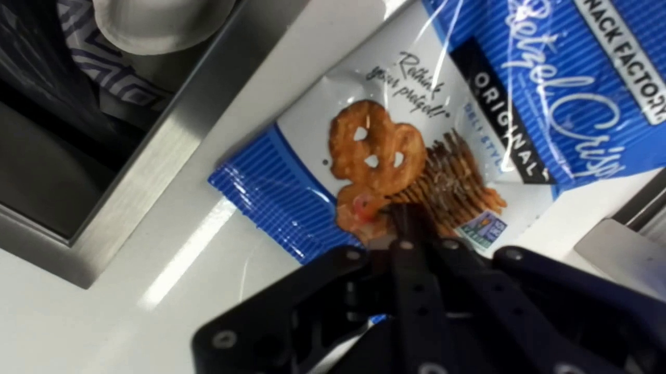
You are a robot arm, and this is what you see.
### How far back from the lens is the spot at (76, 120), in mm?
Approx. 322 millimetres.

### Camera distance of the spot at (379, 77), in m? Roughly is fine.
Approx. 0.15 metres.

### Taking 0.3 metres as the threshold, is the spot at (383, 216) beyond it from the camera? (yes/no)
No.

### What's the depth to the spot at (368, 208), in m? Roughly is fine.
Approx. 0.16 metres.

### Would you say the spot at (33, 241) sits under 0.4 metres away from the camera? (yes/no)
Yes.

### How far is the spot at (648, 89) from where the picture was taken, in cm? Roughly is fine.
Approx. 14 centimetres.

